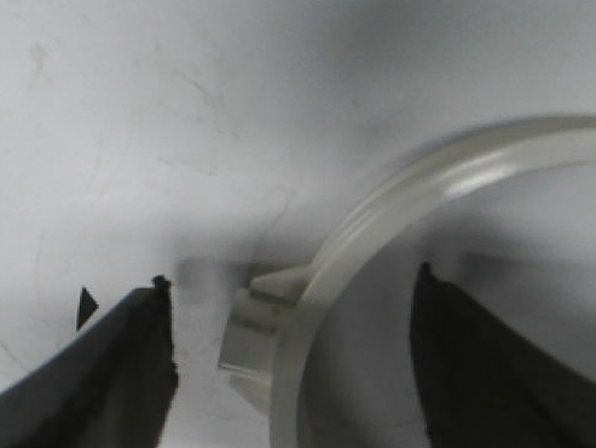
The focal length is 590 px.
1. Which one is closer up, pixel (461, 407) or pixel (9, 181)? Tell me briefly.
Comparing pixel (461, 407) and pixel (9, 181), the smaller distance from the camera belongs to pixel (461, 407).
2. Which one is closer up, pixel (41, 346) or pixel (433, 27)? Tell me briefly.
Comparing pixel (41, 346) and pixel (433, 27), the smaller distance from the camera belongs to pixel (433, 27).
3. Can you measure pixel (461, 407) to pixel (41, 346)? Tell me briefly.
The distance separating pixel (461, 407) and pixel (41, 346) is roughly 10.0 centimeters.
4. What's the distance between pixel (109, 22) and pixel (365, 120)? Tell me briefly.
Straight-line distance, pixel (109, 22) to pixel (365, 120): 6.0 centimeters.
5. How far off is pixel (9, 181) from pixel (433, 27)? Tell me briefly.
The distance of pixel (433, 27) from pixel (9, 181) is about 10.1 centimeters.
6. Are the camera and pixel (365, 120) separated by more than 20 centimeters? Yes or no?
no
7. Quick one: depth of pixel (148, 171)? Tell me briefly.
The distance between the lens and pixel (148, 171) is 13.3 centimeters.
